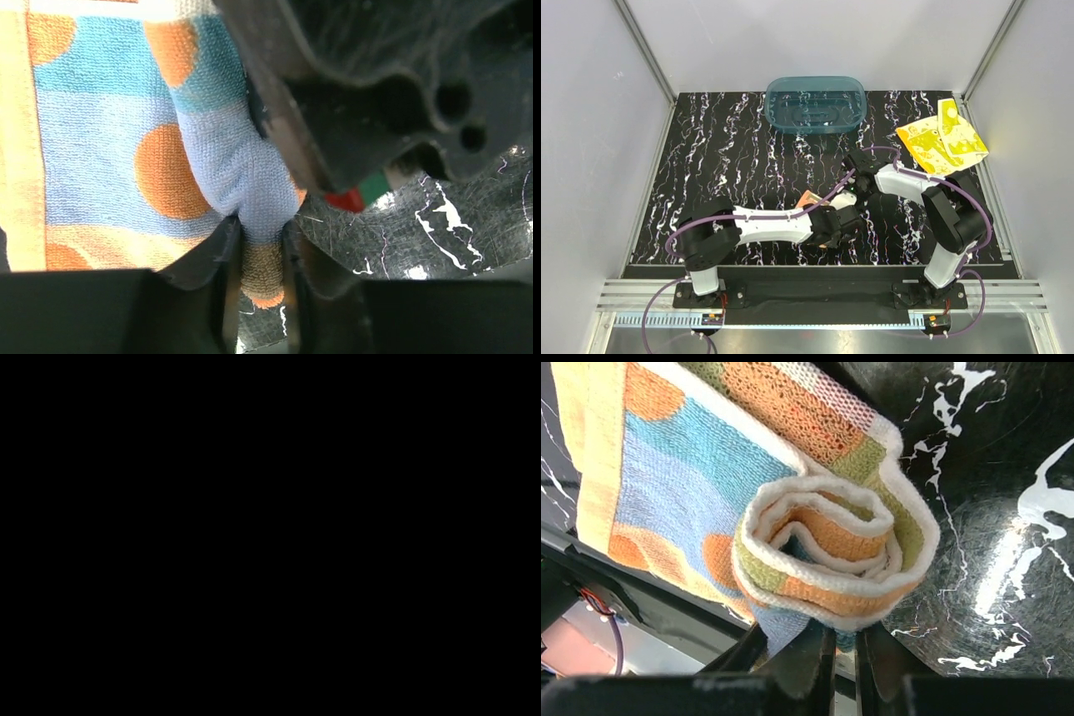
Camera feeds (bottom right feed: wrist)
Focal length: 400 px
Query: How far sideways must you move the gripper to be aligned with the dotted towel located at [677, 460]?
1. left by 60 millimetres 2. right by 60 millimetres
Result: 1.
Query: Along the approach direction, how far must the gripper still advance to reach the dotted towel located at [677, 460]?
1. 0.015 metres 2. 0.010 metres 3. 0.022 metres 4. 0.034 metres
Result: 4.
